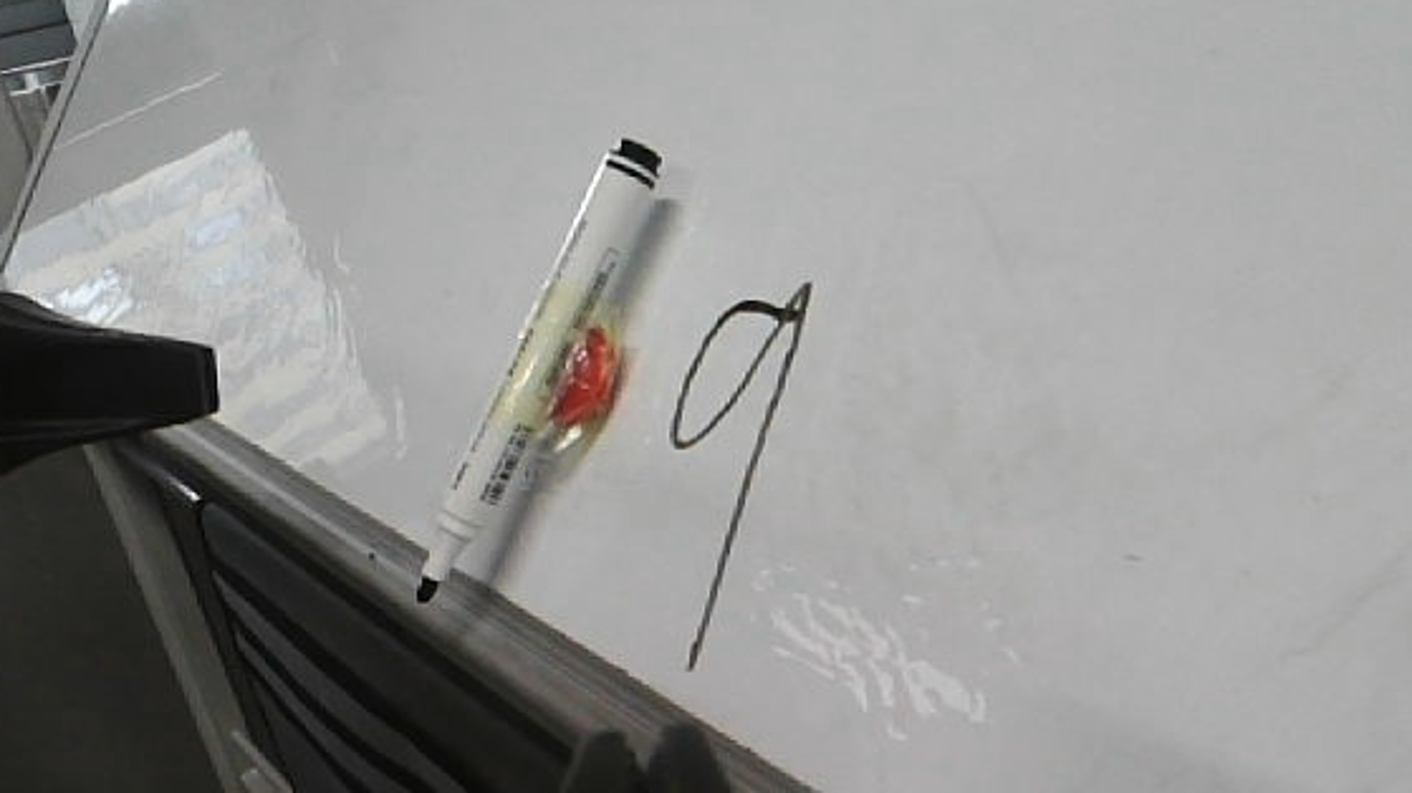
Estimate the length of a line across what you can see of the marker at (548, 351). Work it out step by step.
Physical size ≈ 13.1 cm
Edge pixels: (443, 578), (644, 148)
Apparent size = sqrt((644 - 443)^2 + (578 - 148)^2) = 475 px
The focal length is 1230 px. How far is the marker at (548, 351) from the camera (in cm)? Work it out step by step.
Distance = focal length * physical size / apparent size = 1230 * 13.1 / 475 = 33.9 cm
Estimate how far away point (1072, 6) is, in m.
0.274
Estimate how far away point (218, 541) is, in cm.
54.1
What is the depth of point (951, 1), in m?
0.298
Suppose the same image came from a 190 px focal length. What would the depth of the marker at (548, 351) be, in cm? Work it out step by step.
Distance = focal length * physical size / apparent size = 190 * 13.1 / 475 = 5.2 cm
